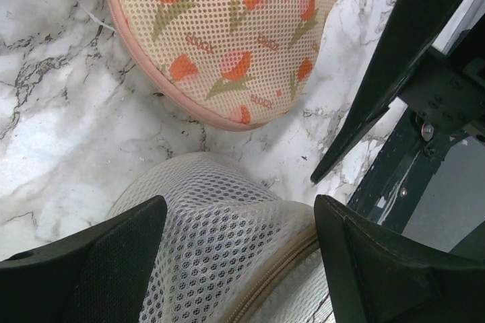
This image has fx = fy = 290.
- Determine the left-right offset of the orange flowered pouch at 224,52 from the fingertips. Give it in inches.
- Left 0.5 in
- With 2.5 in more along my pointing direction, would I still be short of the orange flowered pouch at 224,52?
- Yes
